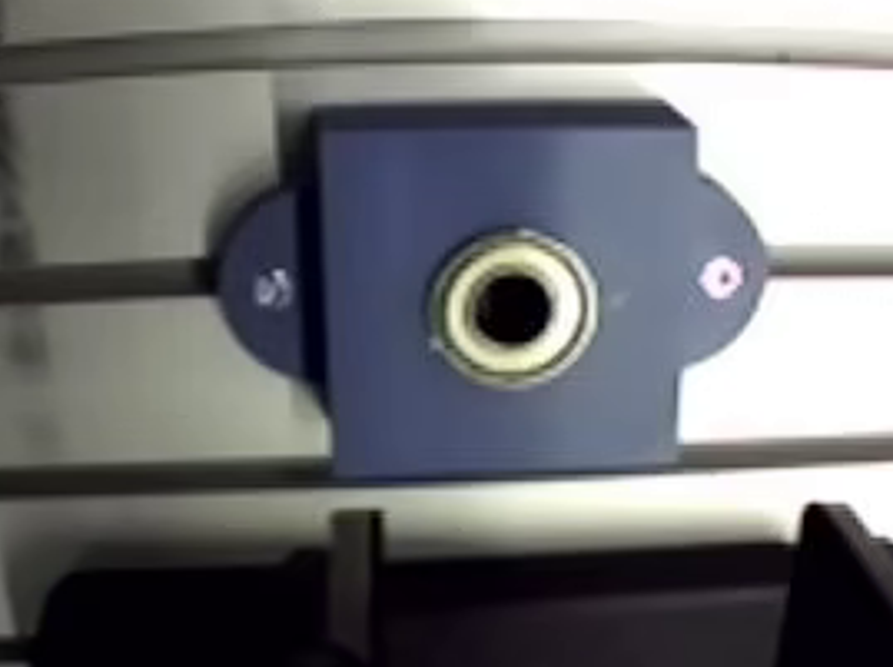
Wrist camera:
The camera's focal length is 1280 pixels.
**What does the metal bearing at pixel (516, 287) measure across? (Unit: centimetres)**
3.3

